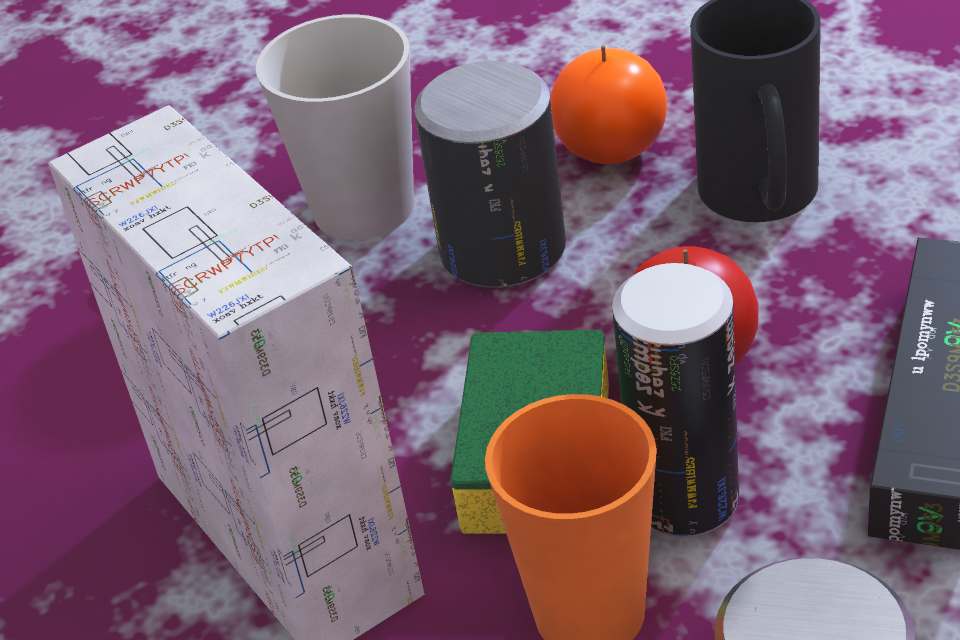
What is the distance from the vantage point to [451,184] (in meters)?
0.94

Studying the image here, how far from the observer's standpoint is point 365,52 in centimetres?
102.9

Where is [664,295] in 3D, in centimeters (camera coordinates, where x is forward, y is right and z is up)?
(76.6, 8.1, 1.1)

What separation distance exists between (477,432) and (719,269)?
15.0 centimetres

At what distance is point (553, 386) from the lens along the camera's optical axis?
0.87m

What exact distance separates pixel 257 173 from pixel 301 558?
397 mm

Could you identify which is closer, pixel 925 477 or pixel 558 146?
pixel 925 477

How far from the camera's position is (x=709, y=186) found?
1009mm

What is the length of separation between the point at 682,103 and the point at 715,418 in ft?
1.20

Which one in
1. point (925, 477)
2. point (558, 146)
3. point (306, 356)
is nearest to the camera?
point (306, 356)

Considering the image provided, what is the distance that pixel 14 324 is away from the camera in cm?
101.8

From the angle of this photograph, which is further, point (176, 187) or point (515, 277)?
point (515, 277)

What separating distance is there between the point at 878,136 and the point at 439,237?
11.01 inches

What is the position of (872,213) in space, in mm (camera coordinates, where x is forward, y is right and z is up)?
(1000, 226, 61)

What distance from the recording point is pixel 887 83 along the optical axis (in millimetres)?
1092

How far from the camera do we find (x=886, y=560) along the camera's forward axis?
2.663 feet

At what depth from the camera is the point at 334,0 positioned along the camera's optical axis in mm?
1248
